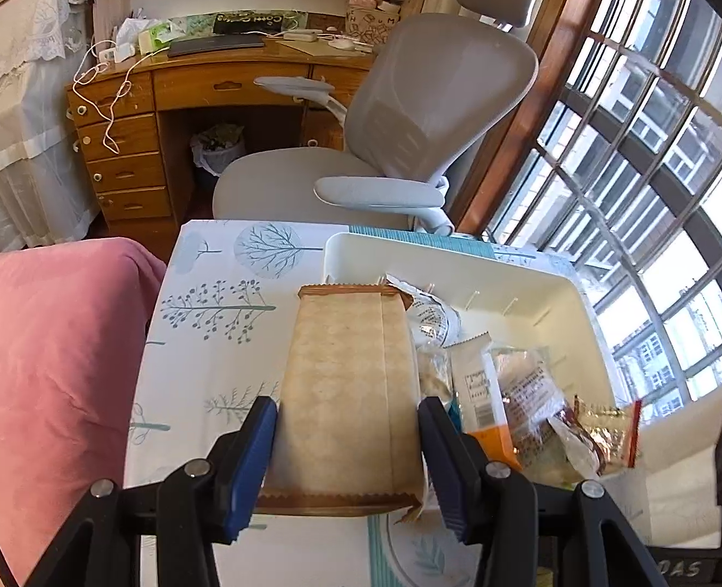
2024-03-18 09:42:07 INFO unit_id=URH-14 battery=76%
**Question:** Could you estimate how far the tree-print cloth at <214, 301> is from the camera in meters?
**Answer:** about 0.347 m

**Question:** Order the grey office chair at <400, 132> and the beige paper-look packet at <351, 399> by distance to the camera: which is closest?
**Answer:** the beige paper-look packet

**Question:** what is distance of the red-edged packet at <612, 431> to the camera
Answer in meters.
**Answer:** about 0.242 m

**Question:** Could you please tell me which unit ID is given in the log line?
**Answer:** The unit ID is URH-14.

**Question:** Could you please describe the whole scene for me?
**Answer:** A gripper is positioned over a table with a tree-print covering, with a beige packet between its fingers and a cream bin of assorted wrapped items beside it. Behind the table are a grey office chair and a wooden desk with drawers. There is a barred window on the right and something covered in pink fabric on the left.

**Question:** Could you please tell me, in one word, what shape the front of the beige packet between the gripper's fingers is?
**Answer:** Rectangular

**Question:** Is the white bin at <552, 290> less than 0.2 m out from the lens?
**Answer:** no

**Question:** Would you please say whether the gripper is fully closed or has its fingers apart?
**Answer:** The gripper's fingers are apart, with a beige packet between them.

